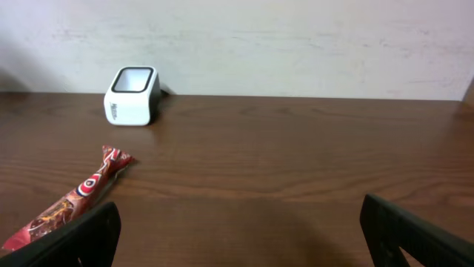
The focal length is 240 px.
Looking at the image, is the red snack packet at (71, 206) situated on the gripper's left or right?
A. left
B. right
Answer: A
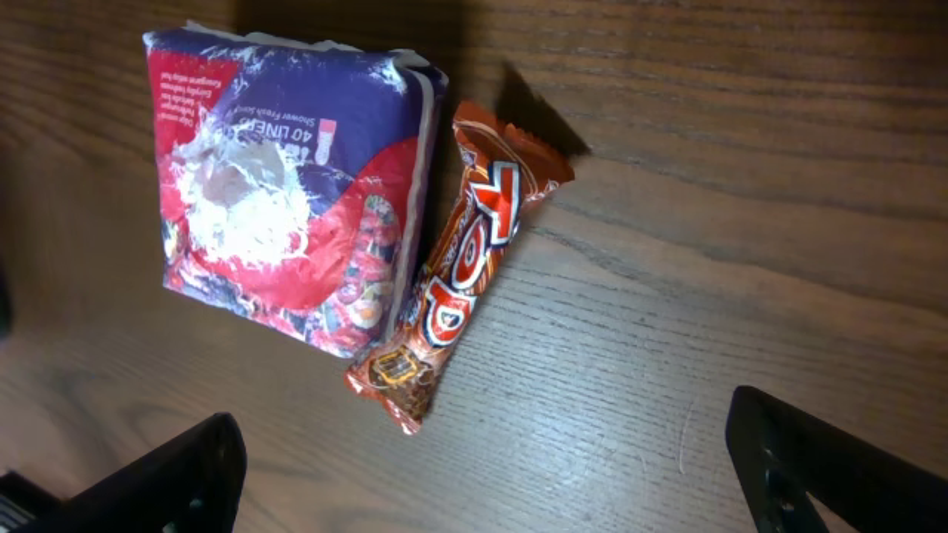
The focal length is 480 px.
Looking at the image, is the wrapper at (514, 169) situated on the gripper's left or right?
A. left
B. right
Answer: B
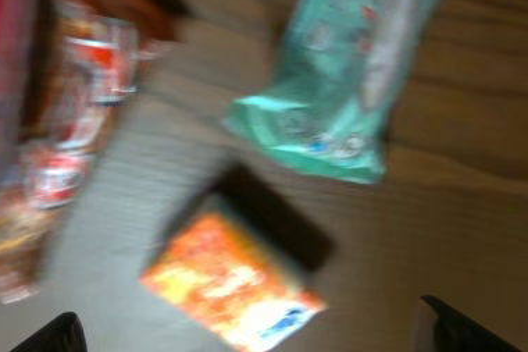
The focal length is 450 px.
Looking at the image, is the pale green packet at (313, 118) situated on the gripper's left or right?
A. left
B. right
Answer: B
